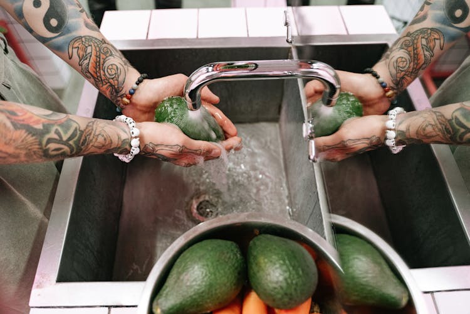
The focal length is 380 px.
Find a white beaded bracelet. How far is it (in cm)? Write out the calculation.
Position in the image: (132, 141)
Opposite edges: (128, 117), (131, 159)
Size in pixels = √((131 − 128)² + (159 − 117)²) = 42 px
True size ≈ 6.7 cm
Distance from the camera = focal length × true size ÷ size in pixels = 380 × 6.7 ÷ 42 = 60.6 cm
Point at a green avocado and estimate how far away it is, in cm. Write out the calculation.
Position in the image: (281, 271)
Opposite edges: (253, 238), (305, 300)
Size in pixels = √((305 − 253)² + (300 − 238)²) = 81 px
True size ≈ 8.7 cm
Distance from the camera = focal length × true size ÷ size in pixels = 380 × 8.7 ÷ 81 = 40.8 cm
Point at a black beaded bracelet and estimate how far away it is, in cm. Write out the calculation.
Position in the image: (130, 93)
Opposite edges: (117, 110), (145, 73)
Size in pixels = √((145 − 117)² + (110 − 73)²) = 46 px
True size ≈ 8.3 cm
Distance from the camera = focal length × true size ÷ size in pixels = 380 × 8.3 ÷ 46 = 68.6 cm
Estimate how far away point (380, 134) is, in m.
0.556
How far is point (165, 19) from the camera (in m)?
0.815
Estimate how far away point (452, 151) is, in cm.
58.3
